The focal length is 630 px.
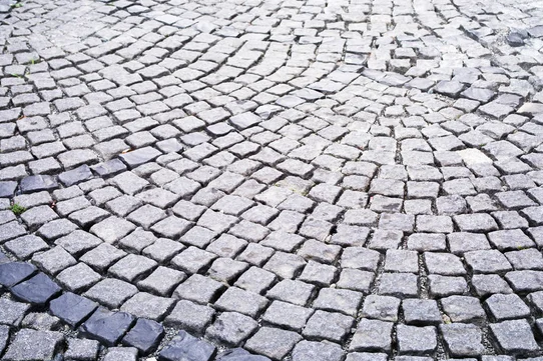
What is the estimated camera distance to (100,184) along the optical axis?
4.62 meters

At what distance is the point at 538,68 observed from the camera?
19.8 ft

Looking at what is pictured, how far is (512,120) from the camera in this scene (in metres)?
5.26

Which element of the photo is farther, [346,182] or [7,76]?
[7,76]

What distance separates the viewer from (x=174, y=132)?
17.2 ft

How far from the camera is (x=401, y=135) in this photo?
514 cm

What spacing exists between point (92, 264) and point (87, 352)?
717mm

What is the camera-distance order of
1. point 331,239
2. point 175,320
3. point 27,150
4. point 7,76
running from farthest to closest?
point 7,76, point 27,150, point 331,239, point 175,320

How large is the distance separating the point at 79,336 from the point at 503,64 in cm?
470

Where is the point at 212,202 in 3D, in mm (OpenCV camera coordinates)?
(-417, 157, 4442)

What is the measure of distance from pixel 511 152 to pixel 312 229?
1813mm

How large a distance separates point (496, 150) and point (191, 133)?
8.02ft

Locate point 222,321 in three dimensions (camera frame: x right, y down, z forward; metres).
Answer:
(-0.27, 0.78, 3.47)

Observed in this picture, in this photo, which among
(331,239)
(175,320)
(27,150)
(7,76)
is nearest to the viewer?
(175,320)

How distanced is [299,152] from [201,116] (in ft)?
3.35

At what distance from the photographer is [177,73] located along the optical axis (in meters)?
6.17

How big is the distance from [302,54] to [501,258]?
3.39 meters

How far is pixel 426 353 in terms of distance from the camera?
3256 mm

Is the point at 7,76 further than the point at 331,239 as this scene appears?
Yes

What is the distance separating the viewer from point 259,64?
6.35m

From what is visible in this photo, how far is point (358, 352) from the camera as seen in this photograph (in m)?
3.28

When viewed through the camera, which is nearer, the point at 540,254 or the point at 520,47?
the point at 540,254

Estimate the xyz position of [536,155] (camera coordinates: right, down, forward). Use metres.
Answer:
(2.02, -0.19, 4.81)
